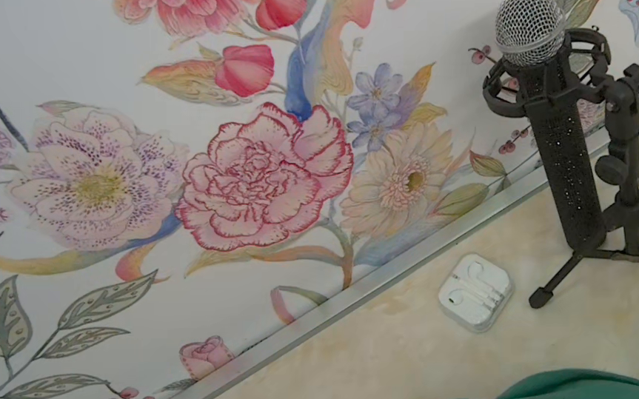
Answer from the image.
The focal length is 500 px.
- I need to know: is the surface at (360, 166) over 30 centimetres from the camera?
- Yep
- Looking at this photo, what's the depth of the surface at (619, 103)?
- 26 centimetres
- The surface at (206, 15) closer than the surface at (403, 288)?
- Yep
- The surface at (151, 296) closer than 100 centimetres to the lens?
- Yep
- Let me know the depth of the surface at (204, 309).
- 54 centimetres
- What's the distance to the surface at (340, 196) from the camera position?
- 48 centimetres
